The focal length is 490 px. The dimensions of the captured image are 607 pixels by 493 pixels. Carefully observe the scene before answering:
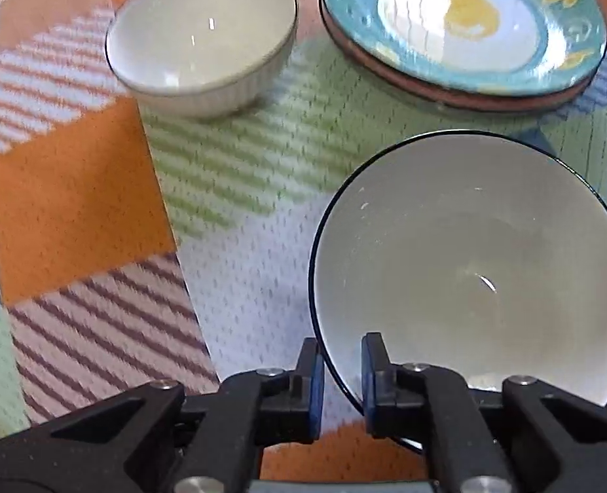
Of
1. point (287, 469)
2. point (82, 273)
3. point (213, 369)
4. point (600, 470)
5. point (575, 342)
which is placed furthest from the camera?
point (82, 273)

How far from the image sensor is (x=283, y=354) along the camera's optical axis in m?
0.245

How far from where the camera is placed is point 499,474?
2.48 inches

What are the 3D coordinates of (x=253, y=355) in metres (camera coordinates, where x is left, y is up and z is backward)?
(0.026, -0.055, -0.246)

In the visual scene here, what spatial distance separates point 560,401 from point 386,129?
234 mm

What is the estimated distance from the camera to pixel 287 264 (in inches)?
10.39

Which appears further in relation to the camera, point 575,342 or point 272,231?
point 272,231

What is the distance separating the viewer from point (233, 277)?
263 mm

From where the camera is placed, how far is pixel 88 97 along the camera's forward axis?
0.321m

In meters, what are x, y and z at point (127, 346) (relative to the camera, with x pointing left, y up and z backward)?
(0.096, -0.054, -0.251)

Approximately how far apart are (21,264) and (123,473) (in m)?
0.259

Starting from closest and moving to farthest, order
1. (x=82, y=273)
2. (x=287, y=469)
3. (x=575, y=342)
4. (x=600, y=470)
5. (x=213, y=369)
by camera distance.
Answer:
(x=600, y=470), (x=575, y=342), (x=287, y=469), (x=213, y=369), (x=82, y=273)

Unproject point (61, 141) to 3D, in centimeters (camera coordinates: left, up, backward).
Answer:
(17.1, 7.2, -30.7)

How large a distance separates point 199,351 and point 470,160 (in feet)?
0.539

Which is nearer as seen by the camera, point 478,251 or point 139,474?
point 139,474

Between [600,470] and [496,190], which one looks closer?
[600,470]

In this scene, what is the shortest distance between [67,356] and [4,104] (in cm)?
21.9

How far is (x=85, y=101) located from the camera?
32.0 centimetres

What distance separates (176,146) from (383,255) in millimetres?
184

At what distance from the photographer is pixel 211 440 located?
0.077m

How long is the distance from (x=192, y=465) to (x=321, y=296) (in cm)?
8.6

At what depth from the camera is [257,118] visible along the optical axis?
0.991 feet

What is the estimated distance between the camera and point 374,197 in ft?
0.545
